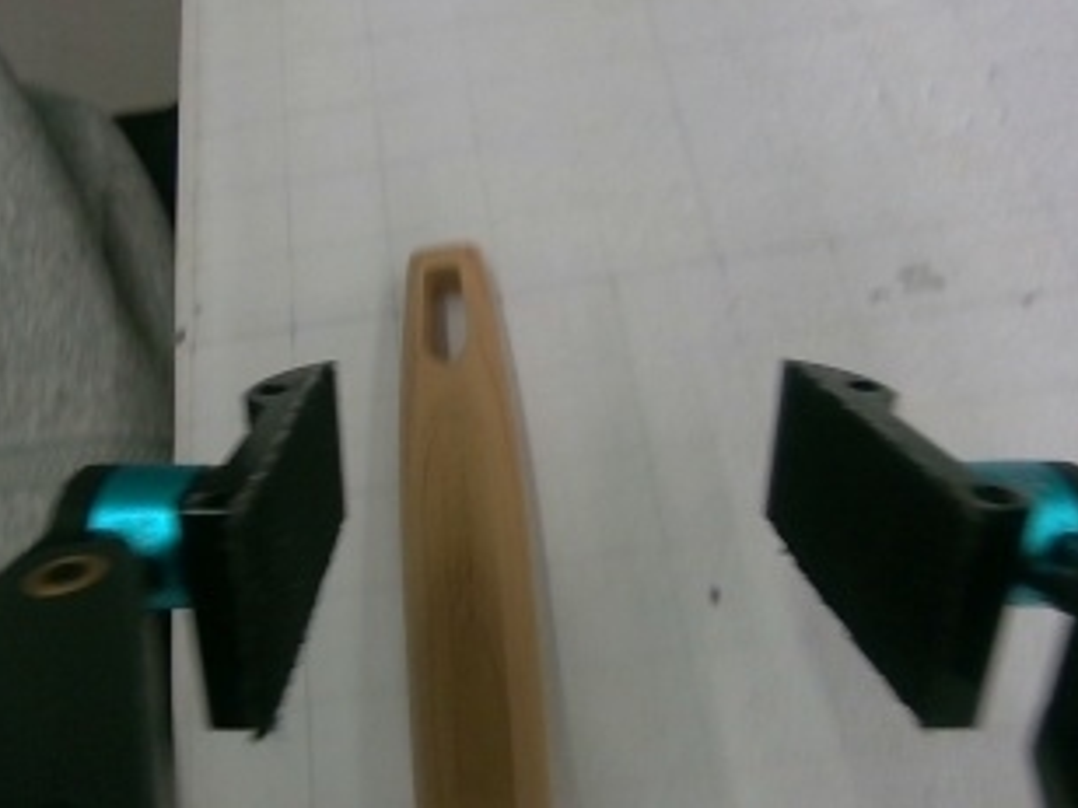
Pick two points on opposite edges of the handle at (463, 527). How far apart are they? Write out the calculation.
Actual size ≈ 2.5 cm
Endpoints: (403, 531), (533, 524)
Apparent size = √((533 − 403)² + (531 − 524)²) = 130 px
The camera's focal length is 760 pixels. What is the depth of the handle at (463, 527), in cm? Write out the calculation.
Distance = focal length × actual size ÷ apparent size = 760 × 2.5 ÷ 130 = 14.6 cm
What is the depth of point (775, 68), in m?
0.181
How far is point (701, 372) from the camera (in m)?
0.158
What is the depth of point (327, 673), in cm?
14.6
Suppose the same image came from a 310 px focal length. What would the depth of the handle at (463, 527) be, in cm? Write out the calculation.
Distance = focal length × actual size ÷ apparent size = 310 × 2.5 ÷ 130 = 6.0 cm
